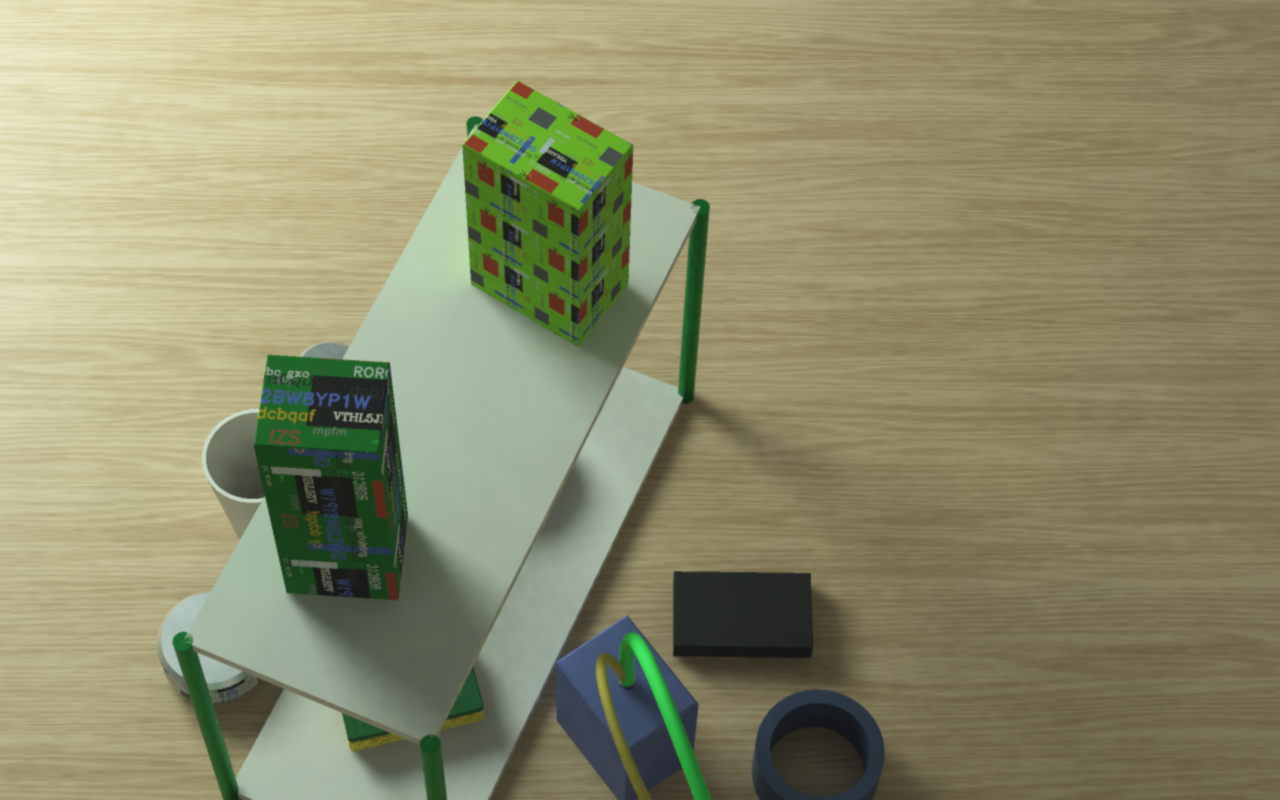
The actual distance between the spot at pixel (94, 242) and the box seen at (742, 614) is close to 0.65 m.
The spot at pixel (755, 605) and the spot at pixel (236, 689) sit about 0.41 m from each other.
In this image, the depth of the box seen at (742, 614) is roughly 2.06 m.
From the viewpoint of this photo, the spot at pixel (94, 242) is 2.24 m away.
The estimated depth of the spot at pixel (247, 684) from the camera is 2.03 m.
In this image, the depth of the spot at pixel (507, 605) is roughly 2.07 m.
